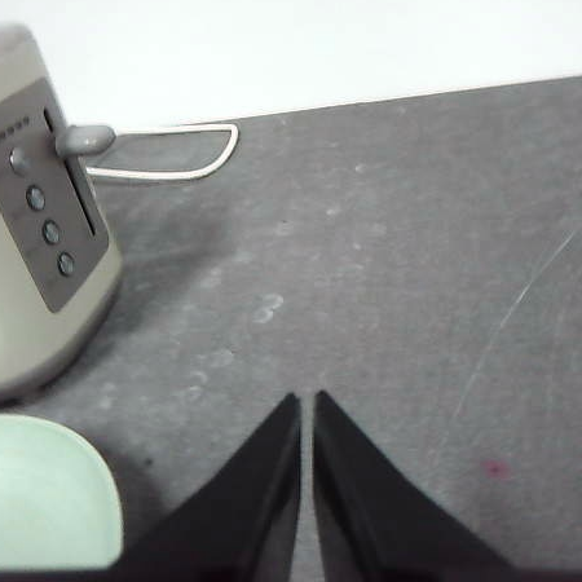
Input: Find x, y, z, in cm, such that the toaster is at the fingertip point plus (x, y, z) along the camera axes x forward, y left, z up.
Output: (17.2, 15.3, 3.5)
